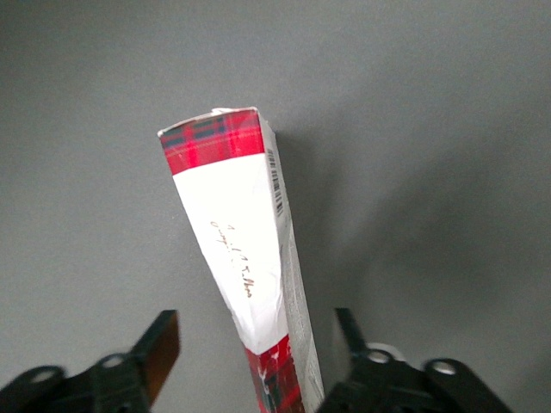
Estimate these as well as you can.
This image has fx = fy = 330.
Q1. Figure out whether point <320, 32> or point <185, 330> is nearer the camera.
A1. point <320, 32>

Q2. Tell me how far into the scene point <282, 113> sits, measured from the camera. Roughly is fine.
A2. 9 inches

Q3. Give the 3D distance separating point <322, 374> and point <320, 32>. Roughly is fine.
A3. 9 inches

